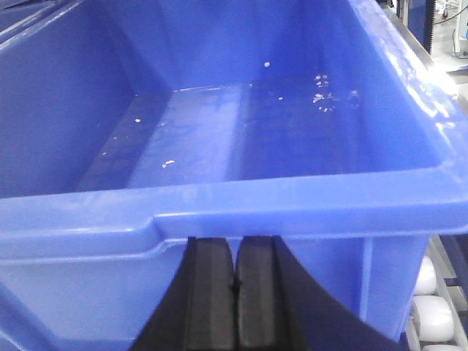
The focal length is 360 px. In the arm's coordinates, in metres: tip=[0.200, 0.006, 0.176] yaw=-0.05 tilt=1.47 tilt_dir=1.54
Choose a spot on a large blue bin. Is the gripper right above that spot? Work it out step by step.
Large blue bin: at (163, 122)
Spot straight below the gripper: (233, 254)
Offset right in the image ~ -0.120 m
Offset up in the image ~ 0.412 m
Image right, in the arm's axes = (cos(yaw), sin(yaw)) = (cos(-0.05), sin(-0.05)) = (0.999, -0.050)
Image up, in the arm's axes = (-sin(yaw), cos(yaw)) = (0.050, 0.999)
Move = offset right * image right + offset up * image up = -0.120 * (0.999, -0.050) + 0.412 * (0.050, 0.999) = (-0.099, 0.418) m
New position = tip + move = (0.200, 0.006) + (-0.099, 0.418) = (0.101, 0.424) m
Distance to move = sqrt((-0.099)**2 + 0.418**2) = 0.430 m
Lined up (within 0.02 m)? 0.430 >= 0.02, so no
